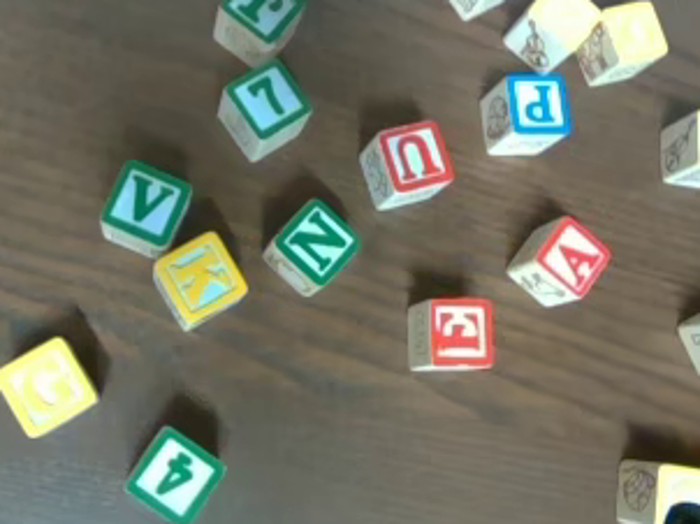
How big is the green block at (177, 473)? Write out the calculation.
Actual span ≈ 3.0 cm
Edge pixels: (153, 511), (196, 445)
Span in the image = √((196 - 153)² + (511 - 445)²) = 79 px
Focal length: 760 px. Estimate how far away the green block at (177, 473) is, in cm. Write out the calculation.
Distance from the camera = focal length · actual span / span in the image = 760 · 3.0 / 79 = 28.9 cm
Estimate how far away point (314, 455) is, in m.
0.342
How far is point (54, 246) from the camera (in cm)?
33.6
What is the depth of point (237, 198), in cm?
35.6
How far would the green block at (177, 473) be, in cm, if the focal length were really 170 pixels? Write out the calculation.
Distance from the camera = focal length · actual span / span in the image = 170 · 3.0 / 79 = 6.5 cm
